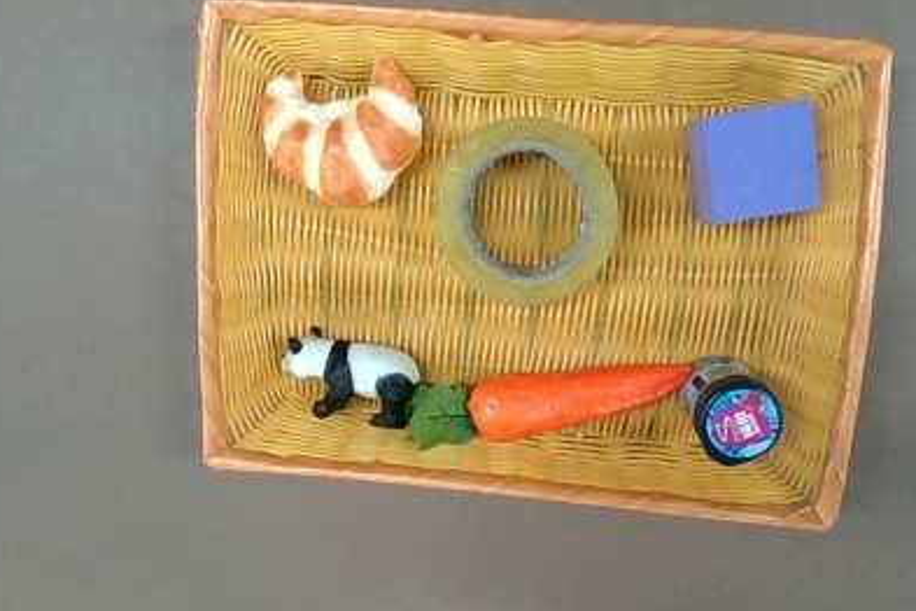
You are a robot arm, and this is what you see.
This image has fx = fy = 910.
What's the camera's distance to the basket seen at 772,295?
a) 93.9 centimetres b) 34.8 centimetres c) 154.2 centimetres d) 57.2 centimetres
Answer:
d
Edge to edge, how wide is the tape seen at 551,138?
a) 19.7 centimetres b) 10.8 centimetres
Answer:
b
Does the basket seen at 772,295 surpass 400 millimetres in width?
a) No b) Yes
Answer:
a
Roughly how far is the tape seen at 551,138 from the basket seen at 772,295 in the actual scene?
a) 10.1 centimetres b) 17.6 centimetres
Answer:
b
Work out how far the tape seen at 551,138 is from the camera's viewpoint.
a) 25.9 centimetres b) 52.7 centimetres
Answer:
b
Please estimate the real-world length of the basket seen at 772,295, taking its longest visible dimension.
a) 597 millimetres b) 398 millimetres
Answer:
b
